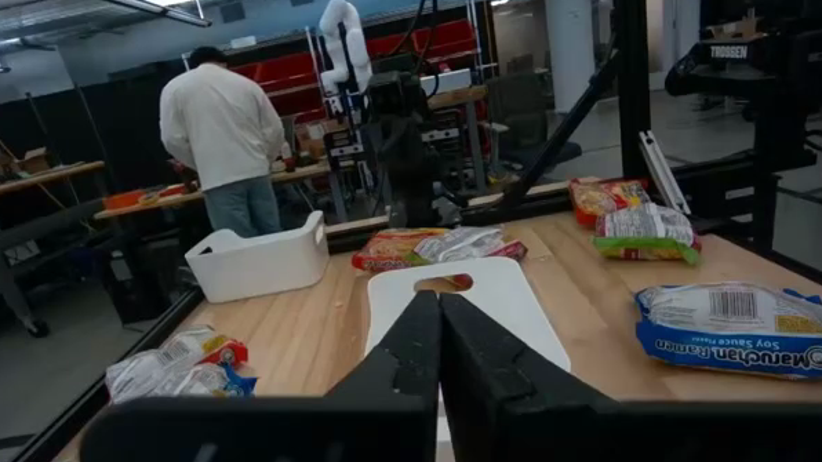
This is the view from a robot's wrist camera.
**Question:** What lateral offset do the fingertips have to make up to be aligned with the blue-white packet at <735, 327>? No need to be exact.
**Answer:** 9 inches to the right

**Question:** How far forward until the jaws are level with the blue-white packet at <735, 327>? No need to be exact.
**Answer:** 8 inches

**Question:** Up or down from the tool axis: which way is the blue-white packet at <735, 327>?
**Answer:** down

